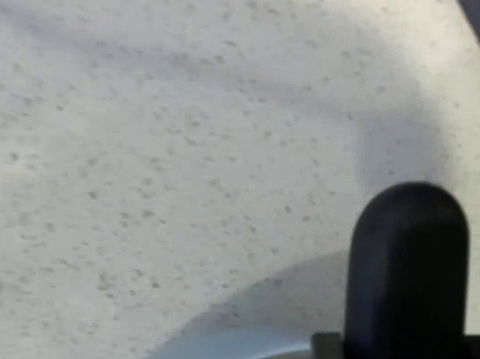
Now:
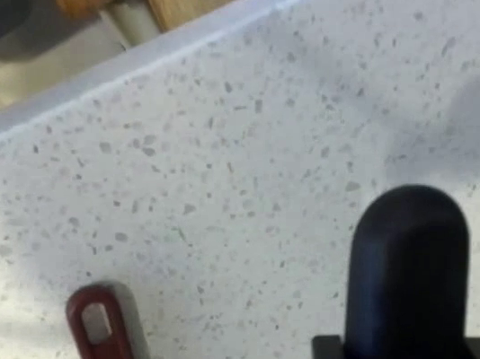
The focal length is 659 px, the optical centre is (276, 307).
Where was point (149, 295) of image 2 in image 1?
out of view
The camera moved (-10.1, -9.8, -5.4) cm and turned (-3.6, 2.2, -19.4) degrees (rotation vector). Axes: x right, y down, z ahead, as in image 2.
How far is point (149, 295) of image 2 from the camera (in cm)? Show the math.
Same point in image 1: out of view, so can't triangulate
Depth ≈ 25.7 cm
